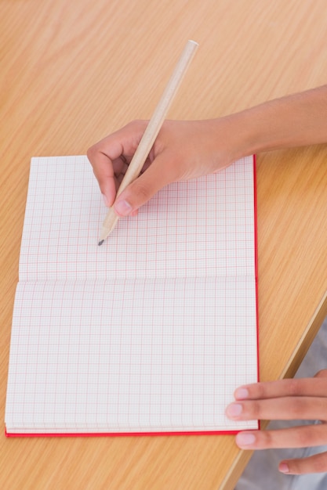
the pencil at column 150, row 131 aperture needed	9 mm
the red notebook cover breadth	213 mm
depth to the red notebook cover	783 mm
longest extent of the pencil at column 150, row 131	176 mm
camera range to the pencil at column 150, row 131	782 mm
